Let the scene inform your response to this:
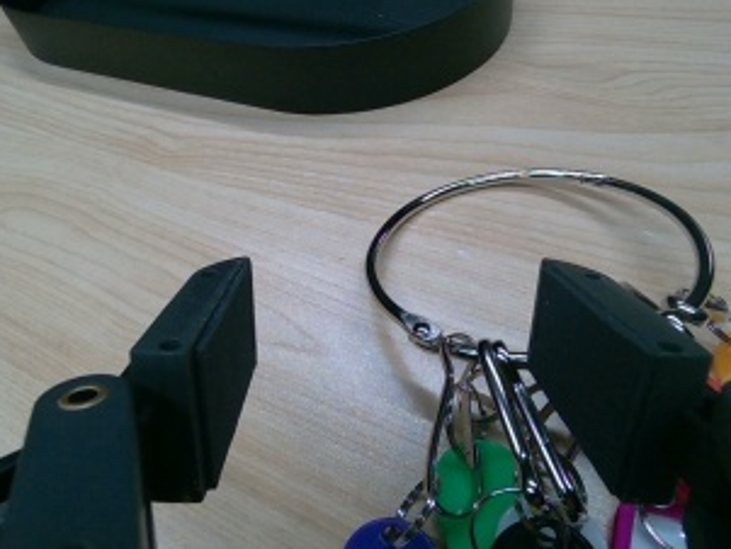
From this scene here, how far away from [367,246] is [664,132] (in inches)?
4.47

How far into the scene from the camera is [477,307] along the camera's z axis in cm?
15.1

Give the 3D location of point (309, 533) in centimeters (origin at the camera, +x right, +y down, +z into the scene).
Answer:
(-1.3, 5.9, 11.9)

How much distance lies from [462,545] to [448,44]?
0.574ft

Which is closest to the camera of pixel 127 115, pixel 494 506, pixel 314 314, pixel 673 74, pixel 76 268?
pixel 494 506

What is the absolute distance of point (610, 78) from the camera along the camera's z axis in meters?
0.211

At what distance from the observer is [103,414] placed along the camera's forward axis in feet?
0.203

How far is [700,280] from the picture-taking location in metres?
0.121

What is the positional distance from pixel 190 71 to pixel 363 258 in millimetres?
131

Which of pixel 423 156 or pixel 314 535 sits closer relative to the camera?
pixel 314 535

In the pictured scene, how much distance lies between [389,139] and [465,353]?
11.2 cm

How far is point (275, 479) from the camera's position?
5.01 inches

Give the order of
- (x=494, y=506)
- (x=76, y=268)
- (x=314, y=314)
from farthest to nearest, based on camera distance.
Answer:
1. (x=76, y=268)
2. (x=314, y=314)
3. (x=494, y=506)

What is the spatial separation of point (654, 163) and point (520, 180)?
44mm

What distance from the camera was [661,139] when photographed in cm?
18.6

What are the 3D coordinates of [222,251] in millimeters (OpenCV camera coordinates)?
(-48, -8, 177)

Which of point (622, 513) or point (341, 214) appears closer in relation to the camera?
point (622, 513)

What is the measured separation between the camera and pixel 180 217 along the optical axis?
0.191 metres

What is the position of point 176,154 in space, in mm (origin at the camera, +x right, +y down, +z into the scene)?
(-78, -49, 215)

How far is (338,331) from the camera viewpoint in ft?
0.498

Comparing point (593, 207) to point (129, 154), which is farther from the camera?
point (129, 154)

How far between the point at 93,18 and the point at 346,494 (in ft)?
1.038

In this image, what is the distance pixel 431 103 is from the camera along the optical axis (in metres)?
0.216
